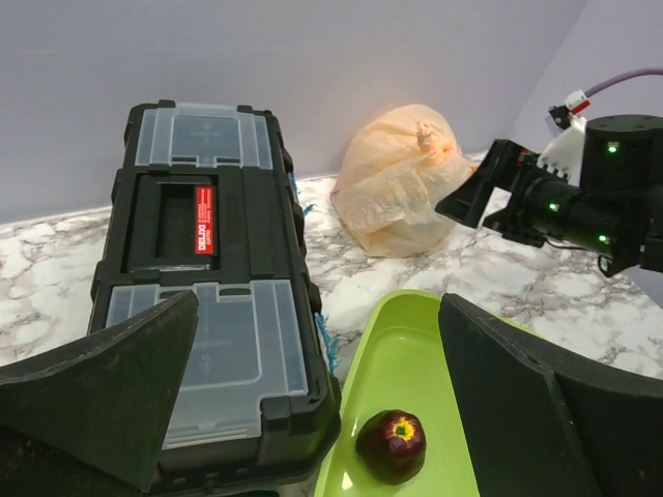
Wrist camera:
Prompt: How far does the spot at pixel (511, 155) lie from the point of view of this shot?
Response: 43.4 cm

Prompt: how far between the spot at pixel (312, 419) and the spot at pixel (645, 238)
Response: 31.9 cm

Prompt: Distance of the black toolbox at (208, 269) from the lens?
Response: 34.6 cm

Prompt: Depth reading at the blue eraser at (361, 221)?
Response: I can't tell, because I don't see any blue eraser.

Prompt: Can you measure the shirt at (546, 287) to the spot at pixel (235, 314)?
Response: This photo doesn't show any shirt.

